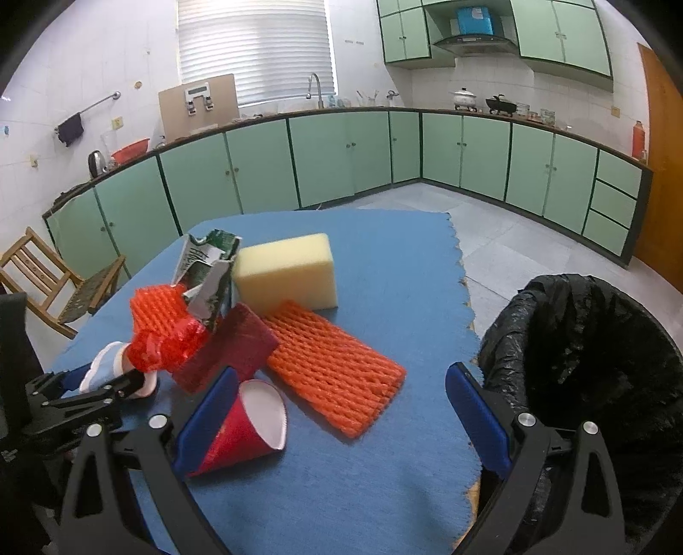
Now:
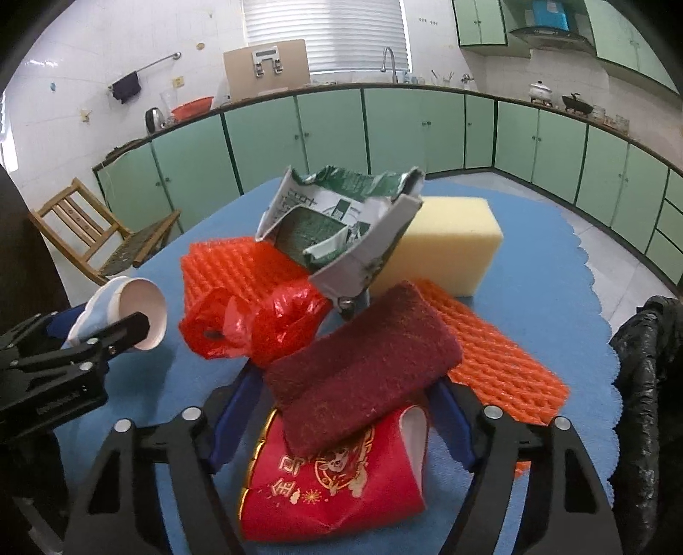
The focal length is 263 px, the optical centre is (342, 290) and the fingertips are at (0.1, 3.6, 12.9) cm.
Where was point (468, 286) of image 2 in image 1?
[323, 300]
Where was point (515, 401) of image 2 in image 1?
[348, 379]
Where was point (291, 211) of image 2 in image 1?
[192, 264]
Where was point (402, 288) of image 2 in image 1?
[238, 308]
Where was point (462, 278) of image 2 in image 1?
[313, 295]
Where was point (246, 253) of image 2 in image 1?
[169, 295]
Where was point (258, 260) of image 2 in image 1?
[177, 299]
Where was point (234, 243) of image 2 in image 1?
[161, 288]
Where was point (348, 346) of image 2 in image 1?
[216, 348]
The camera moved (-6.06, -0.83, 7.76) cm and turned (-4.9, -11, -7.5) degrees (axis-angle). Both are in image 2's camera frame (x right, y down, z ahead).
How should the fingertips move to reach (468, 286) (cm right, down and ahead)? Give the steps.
Same point in image 1: (323, 300)
Lens distortion: too large to triangulate
Estimated depth ≈ 18.5 cm
Right of the camera ≈ 9.7 cm
Down from the camera ≈ -0.3 cm
Offset = (right, down, depth) − fingertips = (9.7, -0.3, 18.5) − (0.1, 3.6, 12.9) = (9.6, -3.9, 5.6) cm
Between the fingers? no
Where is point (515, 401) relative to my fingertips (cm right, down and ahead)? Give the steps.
Same point in image 1: (348, 379)
Lens distortion: too large to triangulate
Estimated depth ≈ 11.0 cm
Right of the camera ≈ 9.4 cm
Down from the camera ≈ 6.0 cm
Offset = (right, down, depth) − fingertips = (9.4, 6.0, 11.0) − (0.1, 3.6, 12.9) = (9.3, 2.4, -1.9) cm
Between the fingers? no
